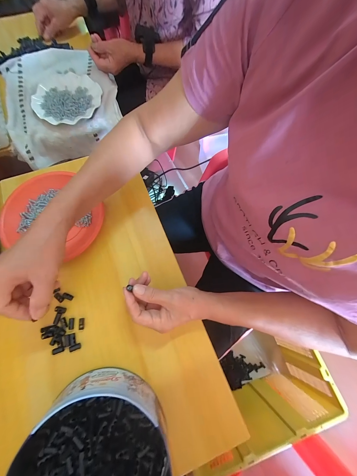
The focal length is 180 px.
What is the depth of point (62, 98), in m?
0.485
